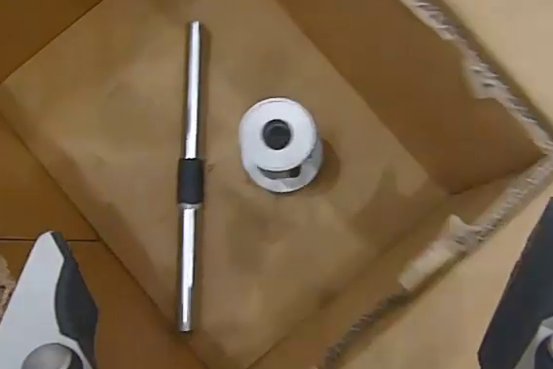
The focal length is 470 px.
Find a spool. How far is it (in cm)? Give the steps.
Position in the image: (280, 147)
Endpoints: (241, 149), (320, 140)
Span in pixels = sqrt((320 - 241)^2 + (149 - 140)^2) = 80 px
Real span: about 4.9 cm
Depth = focal length * real span / span in pixels = 470 * 4.9 / 80 = 28.8 cm
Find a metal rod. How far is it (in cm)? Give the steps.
Position in the image: (194, 162)
Endpoints: (186, 332), (195, 22)
Span in pixels = sqrt((195 - 186)^2 + (332 - 22)^2) = 310 px
Real span: about 22.4 cm
Depth = focal length * real span / span in pixels = 470 * 22.4 / 310 = 34.0 cm
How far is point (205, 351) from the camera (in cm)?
33.8
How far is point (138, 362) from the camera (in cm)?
26.4
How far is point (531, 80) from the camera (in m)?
0.202
